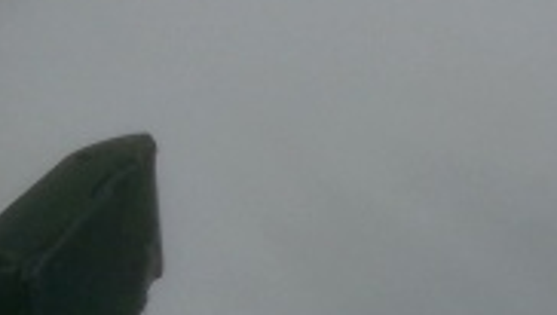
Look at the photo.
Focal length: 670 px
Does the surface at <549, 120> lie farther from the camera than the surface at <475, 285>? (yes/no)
Yes
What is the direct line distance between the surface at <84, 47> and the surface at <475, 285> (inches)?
7.8 inches
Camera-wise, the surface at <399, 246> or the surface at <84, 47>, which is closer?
The surface at <399, 246>
